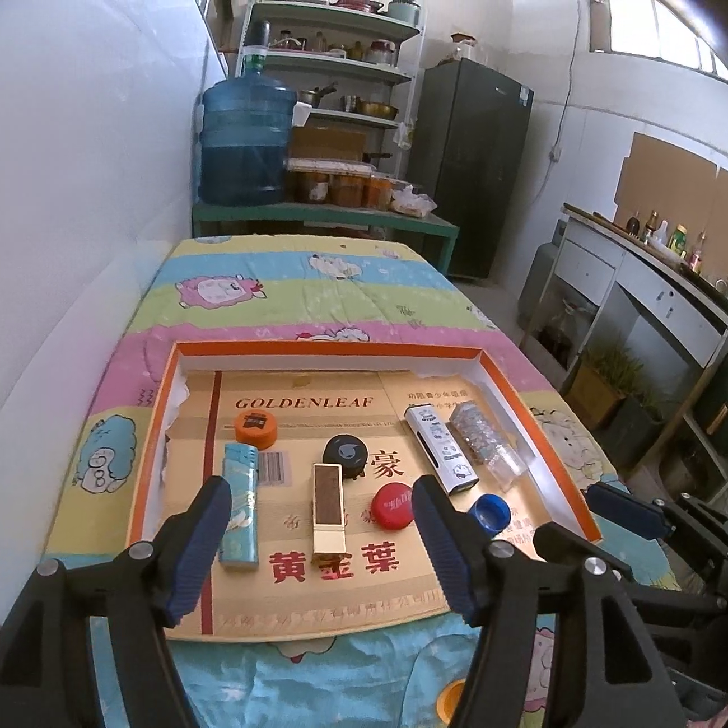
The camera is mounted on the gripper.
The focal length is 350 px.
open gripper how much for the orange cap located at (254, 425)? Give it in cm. 2.9
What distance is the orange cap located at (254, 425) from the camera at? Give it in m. 0.231
